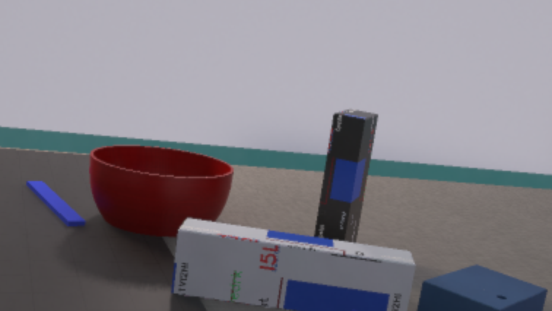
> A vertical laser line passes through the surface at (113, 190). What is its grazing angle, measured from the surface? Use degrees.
8°.
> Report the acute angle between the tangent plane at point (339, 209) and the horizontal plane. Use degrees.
90°.
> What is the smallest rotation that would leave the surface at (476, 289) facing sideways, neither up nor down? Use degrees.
90°.
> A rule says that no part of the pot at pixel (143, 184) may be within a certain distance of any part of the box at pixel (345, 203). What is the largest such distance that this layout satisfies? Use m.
0.07 m.
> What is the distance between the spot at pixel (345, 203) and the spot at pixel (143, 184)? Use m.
0.14 m.
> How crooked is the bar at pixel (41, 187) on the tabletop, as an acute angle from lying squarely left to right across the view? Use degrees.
59°.
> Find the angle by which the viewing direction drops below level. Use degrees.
10°.
